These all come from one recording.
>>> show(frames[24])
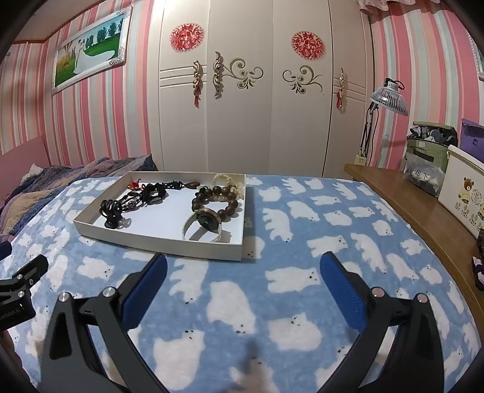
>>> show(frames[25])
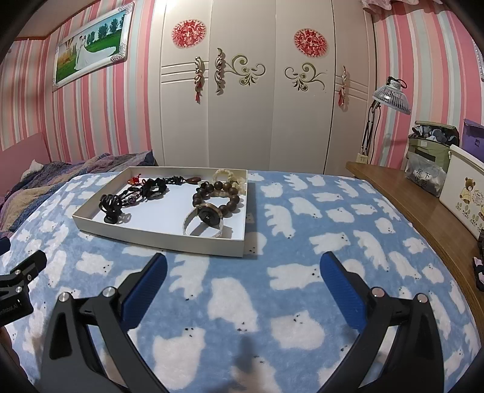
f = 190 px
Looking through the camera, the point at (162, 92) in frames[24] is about 957 millimetres away.
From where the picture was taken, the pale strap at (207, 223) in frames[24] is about 302 millimetres away.
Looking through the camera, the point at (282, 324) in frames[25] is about 165 millimetres away.
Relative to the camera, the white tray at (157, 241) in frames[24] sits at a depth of 244 millimetres.
